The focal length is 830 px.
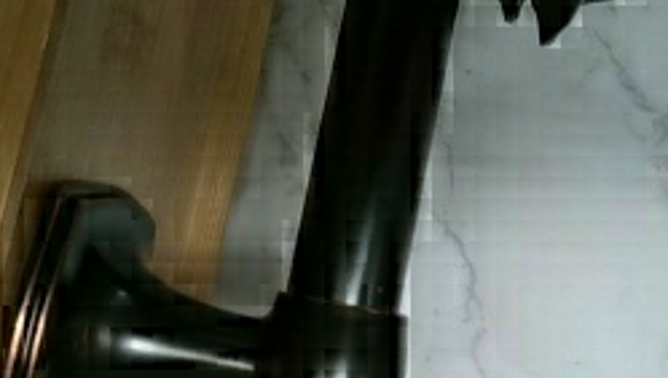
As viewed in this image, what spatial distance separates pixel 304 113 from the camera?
0.934 feet

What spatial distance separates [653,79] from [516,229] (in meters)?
0.07

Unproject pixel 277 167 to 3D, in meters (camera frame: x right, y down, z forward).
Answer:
(-0.019, -0.007, 0.284)

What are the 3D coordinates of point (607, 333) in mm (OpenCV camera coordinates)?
(86, 46, 260)

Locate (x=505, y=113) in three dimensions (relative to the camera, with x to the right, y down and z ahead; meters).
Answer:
(0.056, -0.025, 0.270)

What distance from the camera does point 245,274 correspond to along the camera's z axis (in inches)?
11.15

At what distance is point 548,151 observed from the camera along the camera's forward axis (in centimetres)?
26.7

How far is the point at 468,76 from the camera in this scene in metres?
0.27

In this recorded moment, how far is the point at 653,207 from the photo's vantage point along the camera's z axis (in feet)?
0.86

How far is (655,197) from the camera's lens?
26.2 cm

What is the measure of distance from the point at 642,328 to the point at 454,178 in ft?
0.25

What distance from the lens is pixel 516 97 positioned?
270 millimetres

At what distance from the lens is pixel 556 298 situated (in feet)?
0.86

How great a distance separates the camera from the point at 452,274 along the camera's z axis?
0.27m

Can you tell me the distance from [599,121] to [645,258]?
46 mm

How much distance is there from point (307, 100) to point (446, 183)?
56 millimetres

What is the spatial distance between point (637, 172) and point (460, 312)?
73 millimetres
